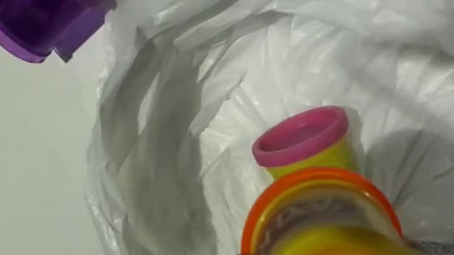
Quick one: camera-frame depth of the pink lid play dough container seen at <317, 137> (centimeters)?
29.1 cm.
